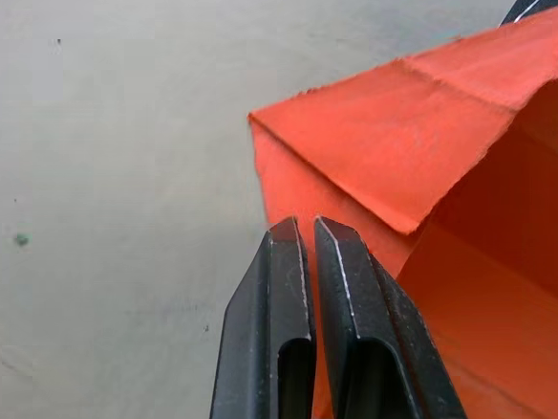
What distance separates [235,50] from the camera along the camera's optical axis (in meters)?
0.155

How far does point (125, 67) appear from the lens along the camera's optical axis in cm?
14.7

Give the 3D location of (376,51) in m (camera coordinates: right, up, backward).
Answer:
(0.041, 0.066, -0.156)

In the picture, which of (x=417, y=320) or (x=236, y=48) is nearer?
(x=417, y=320)

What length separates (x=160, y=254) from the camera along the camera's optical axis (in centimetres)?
11.3

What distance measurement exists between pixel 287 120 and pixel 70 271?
84 mm

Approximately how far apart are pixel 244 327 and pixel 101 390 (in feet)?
0.191

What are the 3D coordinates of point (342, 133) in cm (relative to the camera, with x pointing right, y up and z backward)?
(2.1, 2.5, -12.3)

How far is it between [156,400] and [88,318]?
1.16 inches

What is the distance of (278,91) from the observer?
144 millimetres

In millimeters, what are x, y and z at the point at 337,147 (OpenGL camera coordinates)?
(19, 20, -119)

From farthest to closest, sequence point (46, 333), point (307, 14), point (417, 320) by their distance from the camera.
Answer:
point (307, 14), point (46, 333), point (417, 320)

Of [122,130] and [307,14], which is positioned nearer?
[122,130]

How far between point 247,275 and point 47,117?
109 millimetres

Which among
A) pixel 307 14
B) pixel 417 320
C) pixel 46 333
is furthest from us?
pixel 307 14

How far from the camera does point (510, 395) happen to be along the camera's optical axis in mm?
94

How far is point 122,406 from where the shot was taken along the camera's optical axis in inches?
3.71

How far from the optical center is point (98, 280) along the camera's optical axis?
108mm

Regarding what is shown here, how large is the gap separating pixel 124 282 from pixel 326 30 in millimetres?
131

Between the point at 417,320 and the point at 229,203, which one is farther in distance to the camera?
the point at 229,203

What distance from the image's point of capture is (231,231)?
117 millimetres

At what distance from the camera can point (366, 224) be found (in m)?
0.101

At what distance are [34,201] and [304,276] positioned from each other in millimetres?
97
